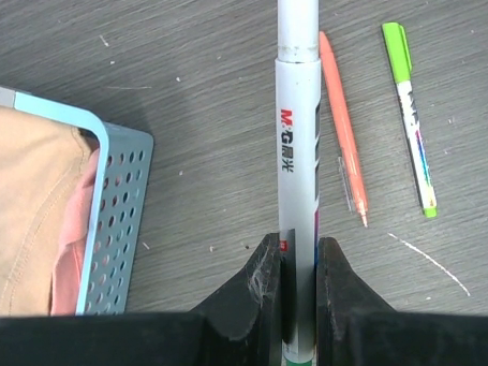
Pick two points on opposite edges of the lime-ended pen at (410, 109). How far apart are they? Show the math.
Actual span ≈ 14.1 cm
Edge pixels: (391, 22), (434, 217)
Span in the image = √((434 - 391)² + (217 - 22)²) = 200 px
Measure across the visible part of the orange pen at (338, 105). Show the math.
Actual span ≈ 14.5 cm
Edge pixels: (322, 31), (366, 226)
Span in the image = √((366 - 322)² + (226 - 31)²) = 200 px
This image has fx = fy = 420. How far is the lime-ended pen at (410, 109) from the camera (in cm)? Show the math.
Distance = focal length × actual span / span in the image = 420 × 14.1 / 200 = 29.6 cm
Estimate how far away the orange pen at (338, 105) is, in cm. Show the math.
Distance = focal length × actual span / span in the image = 420 × 14.5 / 200 = 30.4 cm
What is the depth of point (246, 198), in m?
0.33
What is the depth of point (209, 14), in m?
0.31
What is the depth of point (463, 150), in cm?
30.5
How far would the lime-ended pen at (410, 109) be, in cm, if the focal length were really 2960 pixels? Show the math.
Distance = focal length × actual span / span in the image = 2960 × 14.1 / 200 = 208.7 cm
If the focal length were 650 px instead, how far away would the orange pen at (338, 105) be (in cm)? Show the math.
Distance = focal length × actual span / span in the image = 650 × 14.5 / 200 = 47.1 cm
